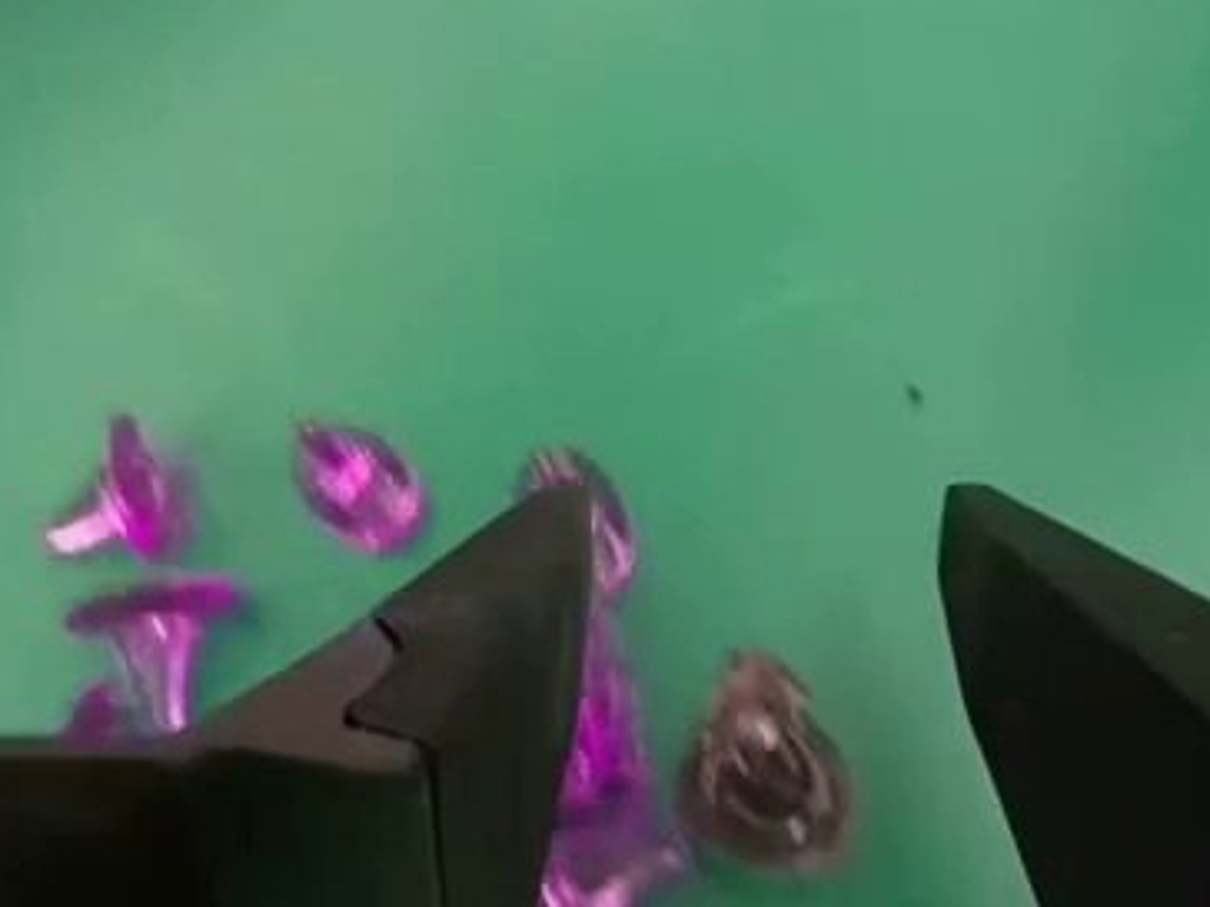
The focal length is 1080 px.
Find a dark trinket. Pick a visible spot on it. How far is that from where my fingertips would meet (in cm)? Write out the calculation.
Where the fingertips would meet: pixel (772, 527), depth: about 10.9 cm
Dark trinket: pixel (766, 759), depth: about 13.6 cm
Forward = object depth - fingertip depth = 13.6 - 10.9 = 2.7 cm
Right of the fingertips: about 0.2 cm
Down from the fingertips: about 3.4 cm
Straight-line distance = sqrt(forward^2 + right^2 + down^2) = sqrt(2.7^2 + 0.2^2 + 3.4^2) = 4.3 cm
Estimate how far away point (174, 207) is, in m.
0.198
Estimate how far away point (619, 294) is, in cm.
18.0
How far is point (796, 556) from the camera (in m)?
0.154
